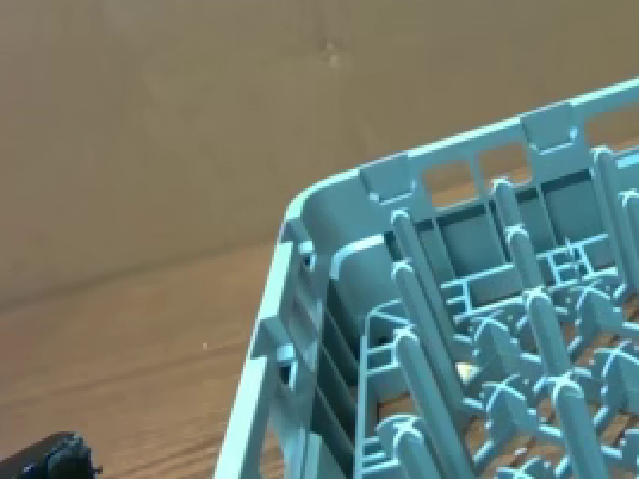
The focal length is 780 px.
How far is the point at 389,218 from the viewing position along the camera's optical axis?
44.7 cm

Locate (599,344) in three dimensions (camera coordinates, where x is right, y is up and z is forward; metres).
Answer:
(0.146, -0.055, 0.387)

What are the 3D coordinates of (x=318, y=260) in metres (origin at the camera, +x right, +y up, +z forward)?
(0.002, -0.011, 0.426)

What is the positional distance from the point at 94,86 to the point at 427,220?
0.33 metres

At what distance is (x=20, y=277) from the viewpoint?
0.76 m

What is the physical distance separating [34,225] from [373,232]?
386 mm

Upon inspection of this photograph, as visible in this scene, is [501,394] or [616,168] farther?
[616,168]

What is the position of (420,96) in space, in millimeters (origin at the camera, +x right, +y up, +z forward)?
(80, 111, 593)

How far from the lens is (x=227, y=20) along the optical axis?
1.951ft

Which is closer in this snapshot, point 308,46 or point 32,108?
point 308,46

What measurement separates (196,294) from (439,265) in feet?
0.83

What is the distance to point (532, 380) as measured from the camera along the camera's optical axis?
37.9cm

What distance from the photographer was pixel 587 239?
43.3 cm

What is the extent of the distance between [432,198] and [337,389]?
0.14m

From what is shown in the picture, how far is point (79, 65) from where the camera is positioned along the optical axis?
639mm

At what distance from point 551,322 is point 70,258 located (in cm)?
49.9

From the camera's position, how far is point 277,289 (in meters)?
0.35

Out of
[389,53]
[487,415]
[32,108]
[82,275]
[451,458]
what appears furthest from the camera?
[82,275]

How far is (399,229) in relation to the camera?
0.43 meters

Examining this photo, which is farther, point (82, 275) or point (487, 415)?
point (82, 275)

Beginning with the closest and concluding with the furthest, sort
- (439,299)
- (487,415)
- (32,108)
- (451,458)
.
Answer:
(451,458), (487,415), (439,299), (32,108)

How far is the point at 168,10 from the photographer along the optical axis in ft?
1.97

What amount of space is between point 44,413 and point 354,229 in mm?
268
